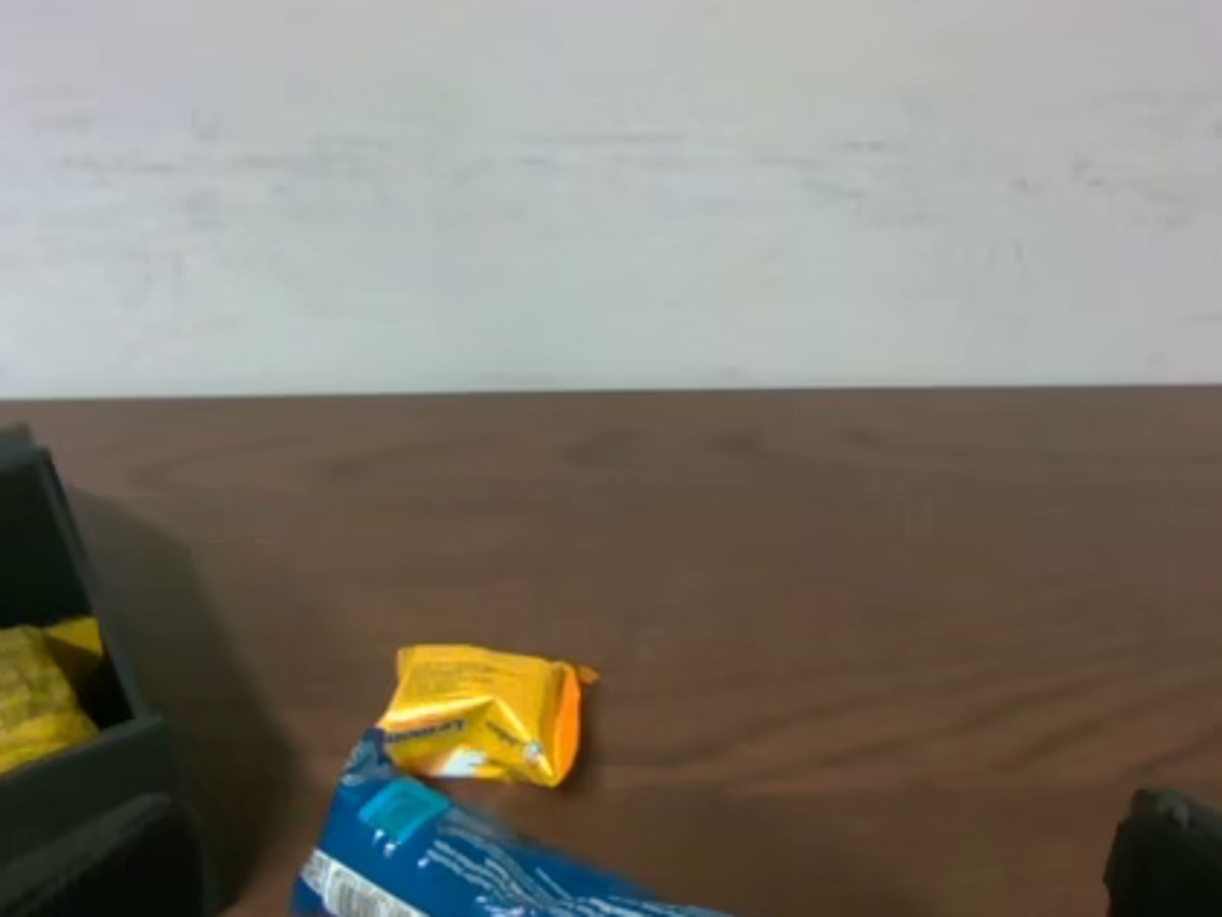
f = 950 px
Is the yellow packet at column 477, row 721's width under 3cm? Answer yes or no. No
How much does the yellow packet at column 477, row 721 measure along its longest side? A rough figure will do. Estimated 6cm.
